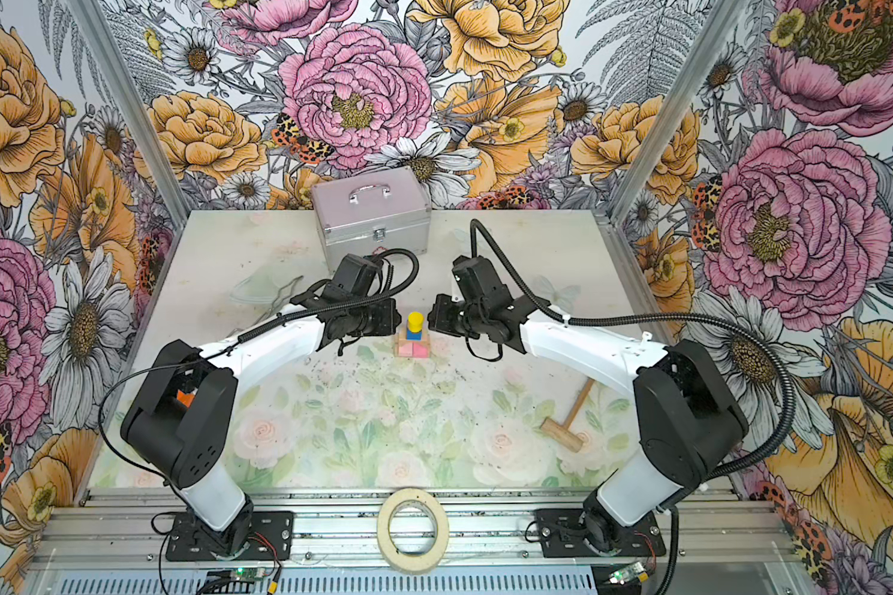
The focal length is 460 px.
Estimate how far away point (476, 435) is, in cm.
86.3
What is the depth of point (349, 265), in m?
0.708
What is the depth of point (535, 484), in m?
0.812
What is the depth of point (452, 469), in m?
0.825
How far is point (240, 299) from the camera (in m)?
1.055
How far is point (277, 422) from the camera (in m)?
0.879
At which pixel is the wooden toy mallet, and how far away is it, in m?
(561, 434), 0.840 m
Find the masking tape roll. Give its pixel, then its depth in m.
(388, 547), 0.716 m
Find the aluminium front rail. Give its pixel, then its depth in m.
(345, 552), 0.744 m
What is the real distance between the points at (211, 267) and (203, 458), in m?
0.706
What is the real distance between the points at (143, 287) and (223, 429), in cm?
71.1
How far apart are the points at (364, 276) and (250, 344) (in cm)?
23.3
